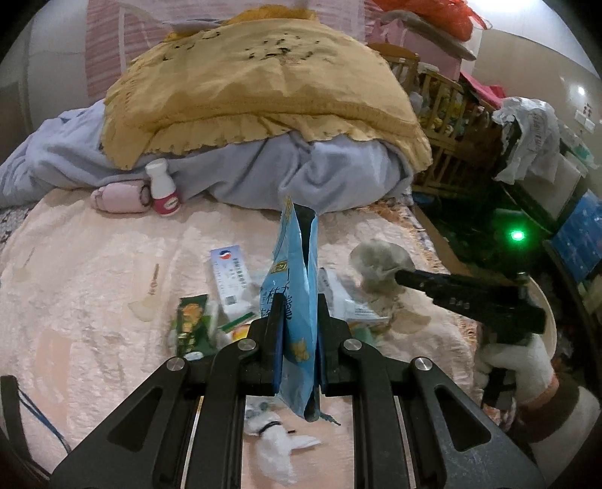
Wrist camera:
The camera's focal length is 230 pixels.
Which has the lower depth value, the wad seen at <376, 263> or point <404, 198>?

the wad seen at <376, 263>

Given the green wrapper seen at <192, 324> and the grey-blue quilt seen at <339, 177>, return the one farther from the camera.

the grey-blue quilt

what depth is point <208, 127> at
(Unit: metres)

about 0.34 metres

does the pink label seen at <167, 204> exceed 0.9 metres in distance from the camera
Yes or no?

no

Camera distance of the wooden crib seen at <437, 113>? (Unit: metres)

about 0.78 metres

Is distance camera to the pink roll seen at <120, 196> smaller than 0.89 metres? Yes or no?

yes

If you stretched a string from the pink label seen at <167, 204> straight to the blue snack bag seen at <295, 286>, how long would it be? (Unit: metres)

about 0.38 metres

